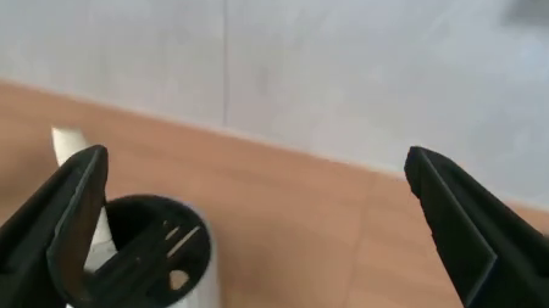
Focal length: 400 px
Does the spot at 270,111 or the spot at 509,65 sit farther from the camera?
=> Probably the spot at 270,111.
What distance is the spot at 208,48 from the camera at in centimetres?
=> Around 72.8 cm.
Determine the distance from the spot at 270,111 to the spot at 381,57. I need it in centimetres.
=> Close to 22.1 cm.
